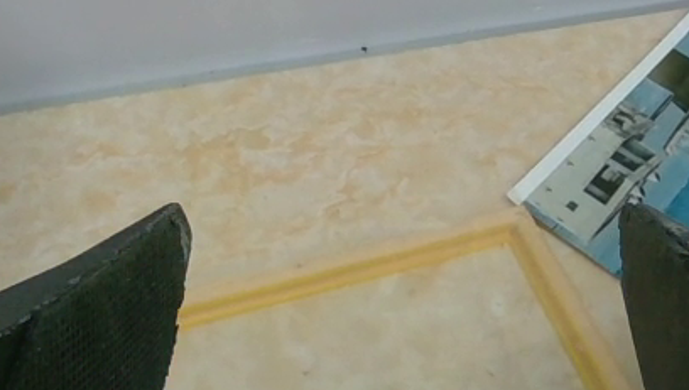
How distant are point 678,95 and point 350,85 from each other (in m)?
0.329

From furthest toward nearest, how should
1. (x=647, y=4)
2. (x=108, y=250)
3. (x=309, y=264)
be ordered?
(x=647, y=4) > (x=309, y=264) > (x=108, y=250)

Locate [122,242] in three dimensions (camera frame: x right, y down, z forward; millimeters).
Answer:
(-36, 7, 123)

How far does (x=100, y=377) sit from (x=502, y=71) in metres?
0.658

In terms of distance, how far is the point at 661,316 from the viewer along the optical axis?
0.399 feet

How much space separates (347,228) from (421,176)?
8.5 centimetres

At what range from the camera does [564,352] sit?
1.755 ft

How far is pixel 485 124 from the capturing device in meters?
0.674

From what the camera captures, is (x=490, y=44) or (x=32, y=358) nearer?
(x=32, y=358)

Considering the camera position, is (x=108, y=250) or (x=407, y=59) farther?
(x=407, y=59)

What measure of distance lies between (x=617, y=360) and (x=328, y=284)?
0.220 m

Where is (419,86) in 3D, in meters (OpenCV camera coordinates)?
(0.074, -0.106, 0.702)

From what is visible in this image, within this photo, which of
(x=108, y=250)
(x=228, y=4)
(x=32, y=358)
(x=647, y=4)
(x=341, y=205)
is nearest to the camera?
(x=32, y=358)

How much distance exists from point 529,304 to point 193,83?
0.370m

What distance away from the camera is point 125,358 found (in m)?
0.119

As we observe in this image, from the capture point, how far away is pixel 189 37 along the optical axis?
26.99 inches

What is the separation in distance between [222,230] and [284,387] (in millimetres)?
141

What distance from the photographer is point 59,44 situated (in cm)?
65.5

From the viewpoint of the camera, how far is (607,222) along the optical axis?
1.981 feet

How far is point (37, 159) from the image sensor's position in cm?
63.4

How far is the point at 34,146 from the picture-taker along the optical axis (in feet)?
2.107

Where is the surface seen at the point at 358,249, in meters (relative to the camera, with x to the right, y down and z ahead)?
(0.013, 0.042, 0.586)

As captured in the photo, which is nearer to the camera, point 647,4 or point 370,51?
point 370,51
